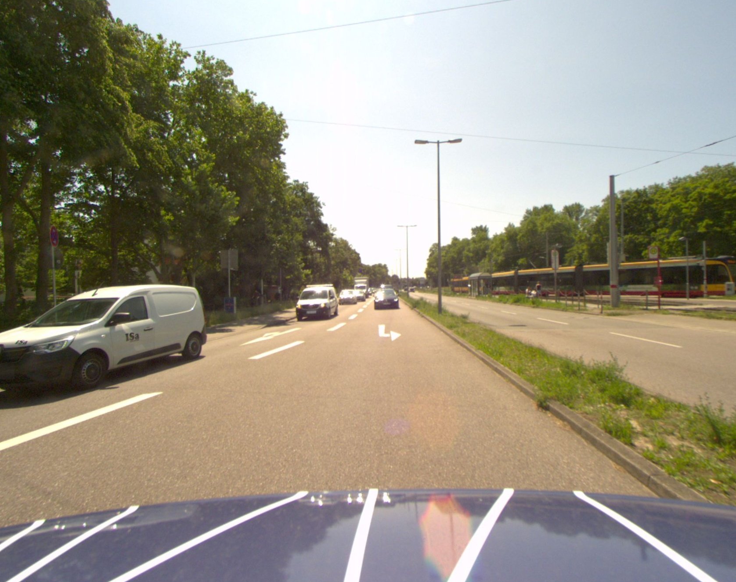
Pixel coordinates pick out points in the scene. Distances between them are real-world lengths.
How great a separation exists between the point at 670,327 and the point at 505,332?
6.62 meters

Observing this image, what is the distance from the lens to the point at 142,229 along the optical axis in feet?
69.4

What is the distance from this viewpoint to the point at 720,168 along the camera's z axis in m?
73.1

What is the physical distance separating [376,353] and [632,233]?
6440 centimetres

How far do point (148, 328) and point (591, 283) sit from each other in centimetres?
4241

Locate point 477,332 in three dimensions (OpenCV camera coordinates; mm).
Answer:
(3567, 1357, 13026)

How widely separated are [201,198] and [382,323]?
9.70m

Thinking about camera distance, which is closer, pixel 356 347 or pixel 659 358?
pixel 659 358

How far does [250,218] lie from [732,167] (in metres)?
83.7

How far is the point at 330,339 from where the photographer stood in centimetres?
1336

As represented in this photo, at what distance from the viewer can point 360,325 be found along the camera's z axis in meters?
17.2

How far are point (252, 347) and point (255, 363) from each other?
3000 millimetres

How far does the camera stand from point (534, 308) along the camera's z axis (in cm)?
2784

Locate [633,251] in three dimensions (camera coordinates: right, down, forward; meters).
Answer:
(43.01, -6.45, 64.32)

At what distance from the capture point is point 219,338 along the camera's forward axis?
47.9 ft

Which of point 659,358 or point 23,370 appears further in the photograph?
point 659,358

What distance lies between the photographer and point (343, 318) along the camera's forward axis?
72.2 ft

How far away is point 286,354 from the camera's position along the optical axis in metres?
10.5

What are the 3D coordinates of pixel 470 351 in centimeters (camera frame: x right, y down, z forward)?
(240, 142, 935)

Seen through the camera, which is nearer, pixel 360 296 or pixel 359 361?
pixel 359 361

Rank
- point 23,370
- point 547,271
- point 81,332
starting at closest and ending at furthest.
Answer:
point 23,370
point 81,332
point 547,271

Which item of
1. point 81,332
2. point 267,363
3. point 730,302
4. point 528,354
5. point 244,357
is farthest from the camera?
point 730,302

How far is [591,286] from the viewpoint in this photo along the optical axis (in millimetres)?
40446
